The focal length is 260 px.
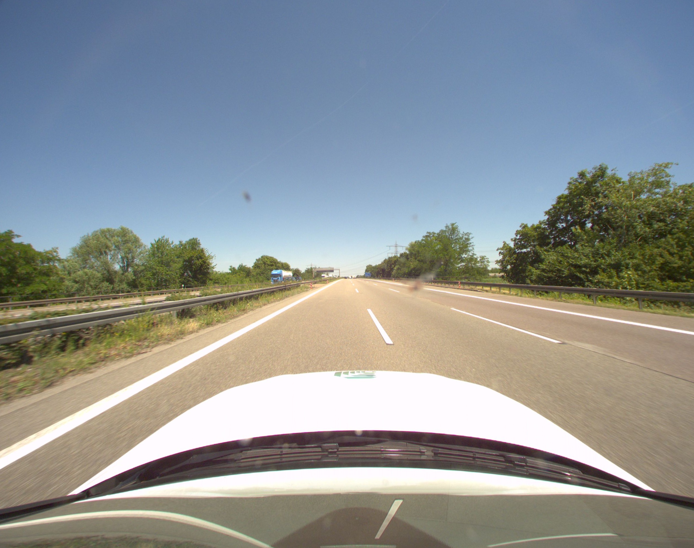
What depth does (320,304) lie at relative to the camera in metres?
13.6

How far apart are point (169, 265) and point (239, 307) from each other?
4454 cm

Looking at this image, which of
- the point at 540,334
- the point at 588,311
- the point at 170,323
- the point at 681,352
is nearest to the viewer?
the point at 681,352

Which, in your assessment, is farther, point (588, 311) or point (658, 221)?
point (658, 221)

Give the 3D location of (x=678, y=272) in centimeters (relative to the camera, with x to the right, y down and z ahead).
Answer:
(1903, 2, 1511)

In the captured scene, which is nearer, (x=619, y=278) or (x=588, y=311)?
(x=588, y=311)

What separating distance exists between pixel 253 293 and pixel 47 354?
10.6 m

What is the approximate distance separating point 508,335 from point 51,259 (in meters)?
37.1

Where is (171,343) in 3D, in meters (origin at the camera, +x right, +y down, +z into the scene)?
(-4.35, 1.69, 6.28)

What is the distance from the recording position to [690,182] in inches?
737

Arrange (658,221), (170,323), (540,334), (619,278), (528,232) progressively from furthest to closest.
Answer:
(528,232), (658,221), (619,278), (170,323), (540,334)

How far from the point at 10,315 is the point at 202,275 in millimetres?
52882

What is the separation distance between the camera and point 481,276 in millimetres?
55922

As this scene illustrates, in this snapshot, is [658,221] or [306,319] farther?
[658,221]

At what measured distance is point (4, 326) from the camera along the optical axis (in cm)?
415

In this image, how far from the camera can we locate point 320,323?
8342mm

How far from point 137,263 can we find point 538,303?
53.0 metres

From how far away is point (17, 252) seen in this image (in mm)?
20866

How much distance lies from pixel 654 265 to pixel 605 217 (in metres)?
7.86

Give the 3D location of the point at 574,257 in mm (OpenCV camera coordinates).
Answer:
(16811, -1136, 19609)

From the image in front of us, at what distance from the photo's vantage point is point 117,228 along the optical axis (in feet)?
139

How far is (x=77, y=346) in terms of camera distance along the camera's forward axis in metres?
5.48

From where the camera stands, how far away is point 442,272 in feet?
185
